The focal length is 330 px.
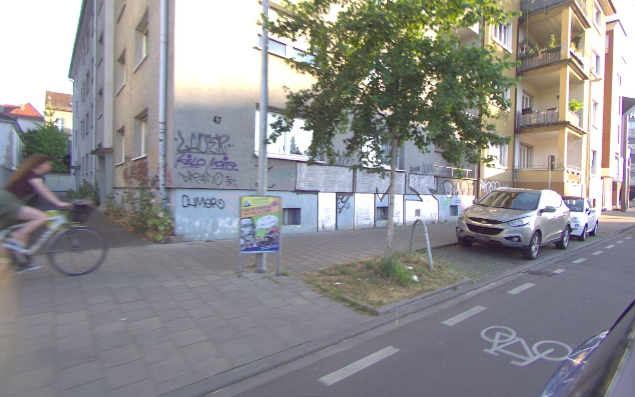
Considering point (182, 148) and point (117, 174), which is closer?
point (182, 148)

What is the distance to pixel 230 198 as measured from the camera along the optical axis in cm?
823

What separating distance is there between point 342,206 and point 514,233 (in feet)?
16.1

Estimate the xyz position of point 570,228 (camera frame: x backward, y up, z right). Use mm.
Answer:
(-9666, -964, 7577)

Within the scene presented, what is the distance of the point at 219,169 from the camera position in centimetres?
801

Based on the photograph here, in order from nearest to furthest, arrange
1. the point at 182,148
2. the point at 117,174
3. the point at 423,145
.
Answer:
the point at 423,145 → the point at 182,148 → the point at 117,174

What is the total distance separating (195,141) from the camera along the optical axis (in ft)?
24.9

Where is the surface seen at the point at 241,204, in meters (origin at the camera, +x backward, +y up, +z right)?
(-5.13, -0.15, -1.12)

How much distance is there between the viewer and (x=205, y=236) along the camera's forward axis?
790 centimetres

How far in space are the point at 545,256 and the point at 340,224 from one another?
5.55 metres

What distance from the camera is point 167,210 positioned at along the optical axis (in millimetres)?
7626

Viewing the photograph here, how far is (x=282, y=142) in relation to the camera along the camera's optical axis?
387 inches

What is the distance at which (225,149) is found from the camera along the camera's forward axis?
8088mm

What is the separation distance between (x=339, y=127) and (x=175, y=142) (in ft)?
12.1

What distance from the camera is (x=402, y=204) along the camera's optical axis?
506 inches

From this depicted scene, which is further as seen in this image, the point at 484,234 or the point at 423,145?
the point at 484,234

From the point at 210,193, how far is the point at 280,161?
2158 millimetres

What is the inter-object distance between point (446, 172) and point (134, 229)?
14819 millimetres

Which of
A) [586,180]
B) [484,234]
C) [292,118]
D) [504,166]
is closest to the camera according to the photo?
[292,118]

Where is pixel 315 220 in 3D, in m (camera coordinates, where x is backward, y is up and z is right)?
(-10.09, -0.75, 0.08)

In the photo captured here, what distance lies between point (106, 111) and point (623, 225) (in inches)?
1015

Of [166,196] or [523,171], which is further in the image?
[523,171]

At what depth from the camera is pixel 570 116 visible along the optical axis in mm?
18520
